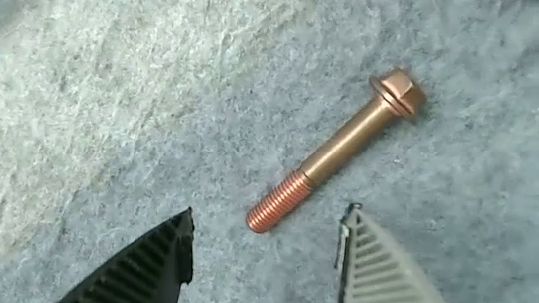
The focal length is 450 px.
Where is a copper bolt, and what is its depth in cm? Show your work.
Pixel: (397, 98)
Edge pixels: (266, 195), (412, 82)
Span in the image = sqrt((412 - 266)^2 + (195 - 82)^2) = 185 px
Real span ≈ 6.2 cm
Distance from the camera = focal length * real span / span in the image = 450 * 6.2 / 185 = 15.1 cm
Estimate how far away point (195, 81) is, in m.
0.156
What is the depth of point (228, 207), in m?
0.169
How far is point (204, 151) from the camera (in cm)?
16.3
